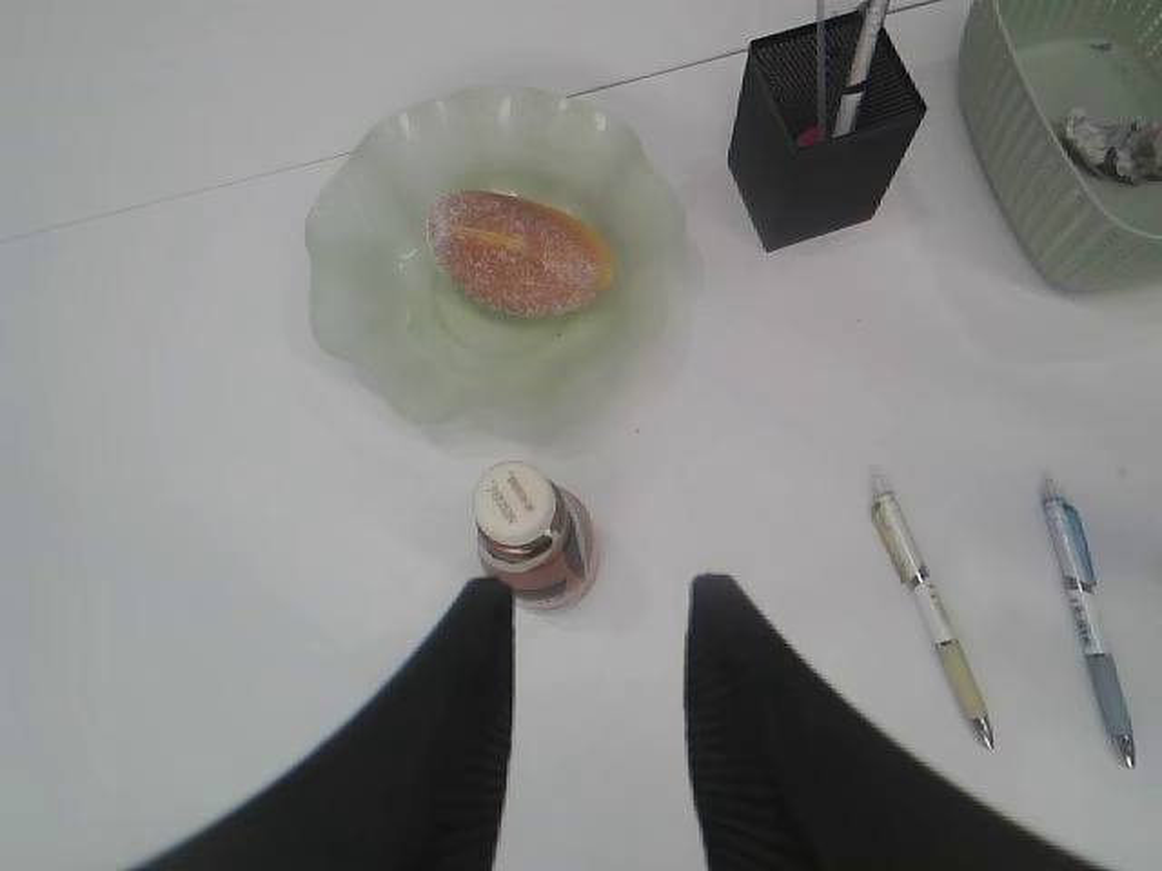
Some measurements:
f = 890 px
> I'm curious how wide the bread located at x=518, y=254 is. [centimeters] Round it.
6 cm.
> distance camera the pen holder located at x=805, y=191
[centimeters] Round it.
50 cm.
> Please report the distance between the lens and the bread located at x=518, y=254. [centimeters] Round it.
50 cm.
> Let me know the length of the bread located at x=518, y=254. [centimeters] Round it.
11 cm.
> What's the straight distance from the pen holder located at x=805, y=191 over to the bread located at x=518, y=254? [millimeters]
163 mm.
